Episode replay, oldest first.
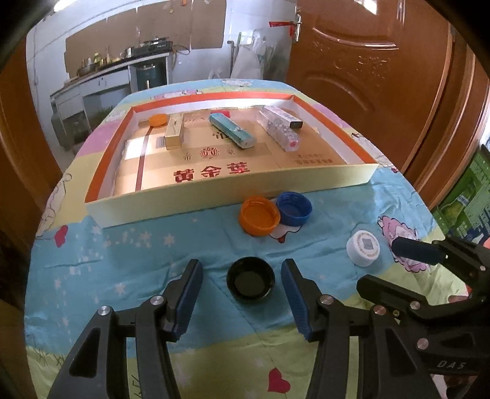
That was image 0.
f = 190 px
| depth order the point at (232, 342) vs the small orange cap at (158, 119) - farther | the small orange cap at (158, 119) |
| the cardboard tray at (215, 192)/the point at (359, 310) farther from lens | the cardboard tray at (215, 192) |
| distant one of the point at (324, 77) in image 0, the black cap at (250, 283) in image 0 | the point at (324, 77) in image 0 |
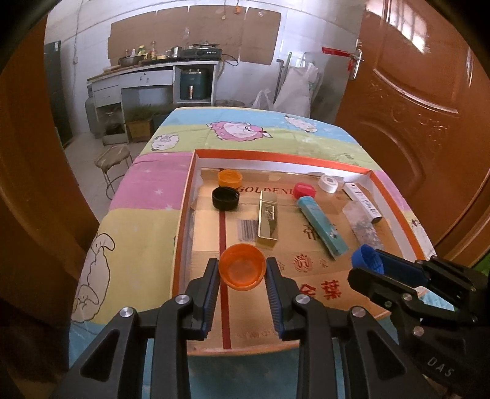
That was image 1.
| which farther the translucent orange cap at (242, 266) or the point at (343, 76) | the point at (343, 76) |
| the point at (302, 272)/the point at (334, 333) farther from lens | the point at (302, 272) |
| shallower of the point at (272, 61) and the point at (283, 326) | the point at (283, 326) |
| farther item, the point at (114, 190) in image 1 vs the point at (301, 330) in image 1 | the point at (114, 190) in image 1 |
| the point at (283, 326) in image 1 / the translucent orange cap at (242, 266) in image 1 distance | 53 mm |
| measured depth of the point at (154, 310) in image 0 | 68 mm |
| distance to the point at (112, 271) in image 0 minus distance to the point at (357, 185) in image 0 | -81 mm |
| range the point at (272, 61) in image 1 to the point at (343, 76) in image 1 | 818 mm |
